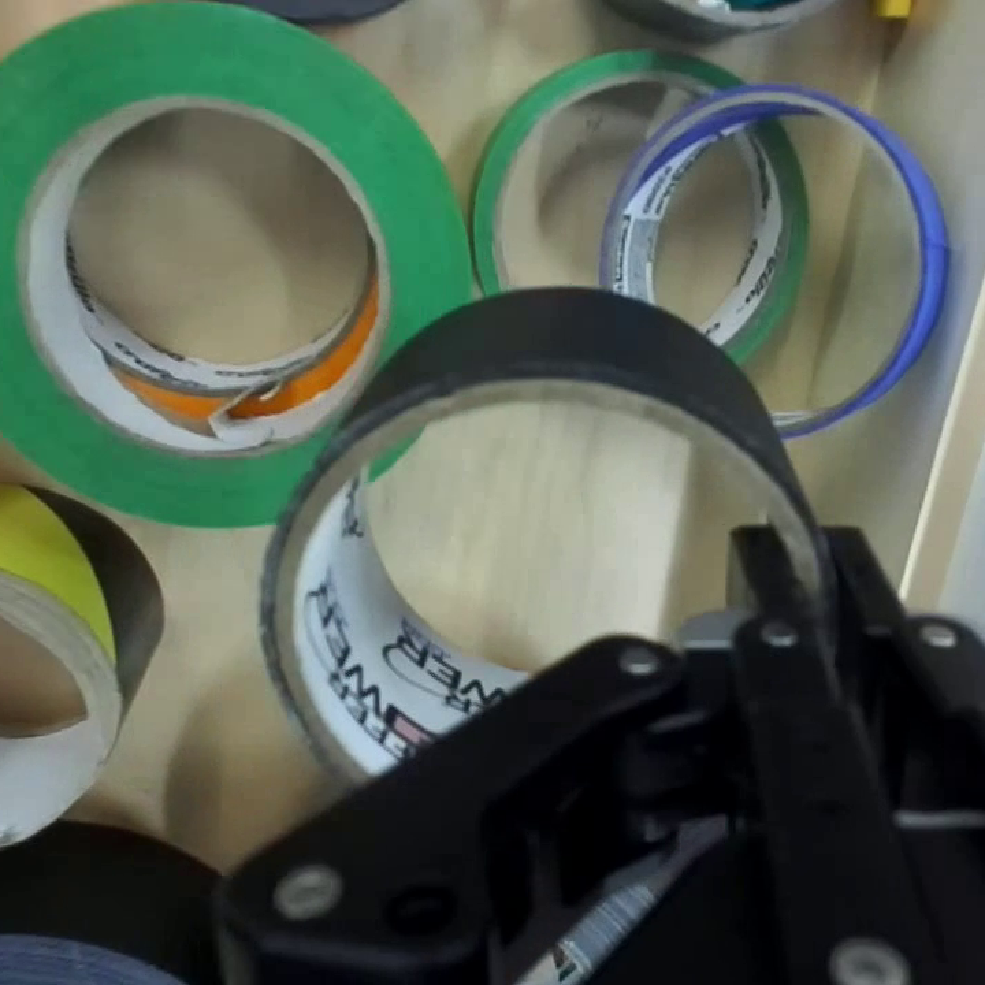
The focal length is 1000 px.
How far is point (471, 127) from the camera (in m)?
0.270
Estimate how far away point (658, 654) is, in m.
0.122
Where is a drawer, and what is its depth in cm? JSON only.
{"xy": [552, 517], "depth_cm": 31.7}
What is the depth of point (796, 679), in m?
0.115
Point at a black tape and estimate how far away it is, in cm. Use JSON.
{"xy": [96, 891], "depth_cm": 29.9}
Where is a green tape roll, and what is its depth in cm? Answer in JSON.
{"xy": [144, 59], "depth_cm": 20.7}
